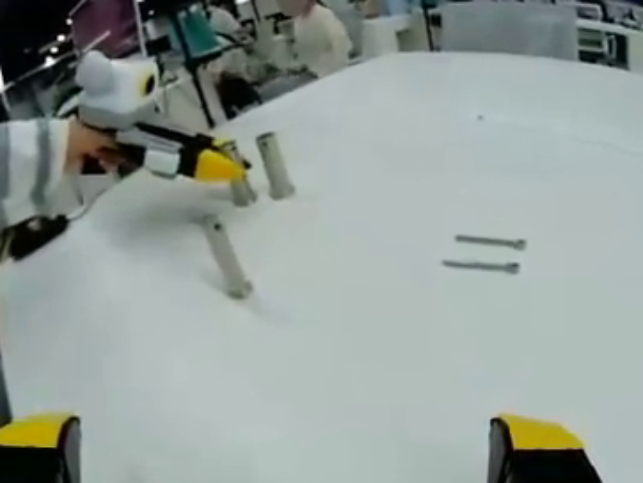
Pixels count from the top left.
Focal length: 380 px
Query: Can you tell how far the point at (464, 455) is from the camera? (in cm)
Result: 13.7
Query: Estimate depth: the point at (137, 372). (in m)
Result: 0.213
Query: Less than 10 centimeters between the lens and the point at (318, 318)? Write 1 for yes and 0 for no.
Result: 0
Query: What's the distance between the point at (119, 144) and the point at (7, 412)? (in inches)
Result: 10.6
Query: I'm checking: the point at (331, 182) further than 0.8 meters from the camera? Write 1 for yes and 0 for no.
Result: 0
